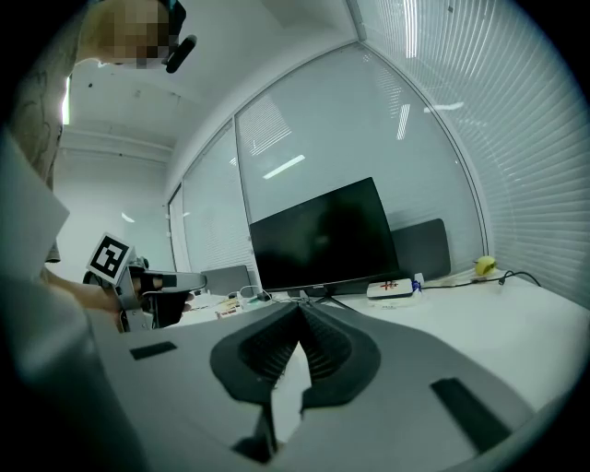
How far does the camera sit from point 401,295?
Answer:
0.392 m.
Which is at less depth: point 316,252 or point 343,181?
Answer:
Point 316,252.
Does point 371,277 appear closer to the camera than point 185,233 in this picture? Return a boolean.
Answer:
True
depth from camera for point 371,150
Answer:
0.567 m.
What distance separates point 401,295 from point 343,181?
Answer:
0.549 m.
Under 2 m from the camera, point 221,127? Return a boolean.
Answer:
True
